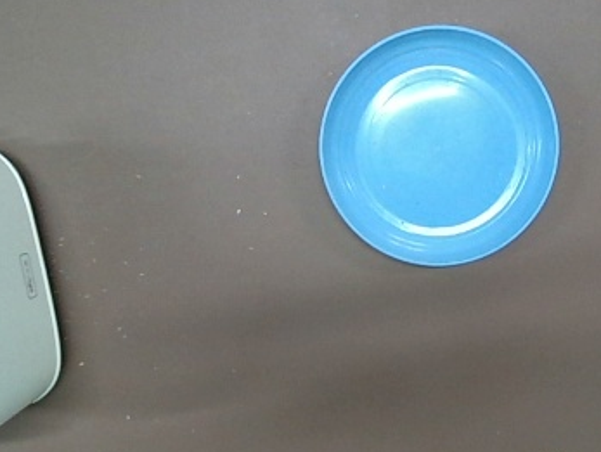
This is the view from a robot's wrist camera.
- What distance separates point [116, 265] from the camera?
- approximately 24.0 inches
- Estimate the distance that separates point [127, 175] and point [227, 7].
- approximately 6.6 inches
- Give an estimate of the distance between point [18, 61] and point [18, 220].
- approximately 5.4 inches
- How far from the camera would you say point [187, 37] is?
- approximately 22.8 inches
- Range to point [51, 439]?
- approximately 25.0 inches
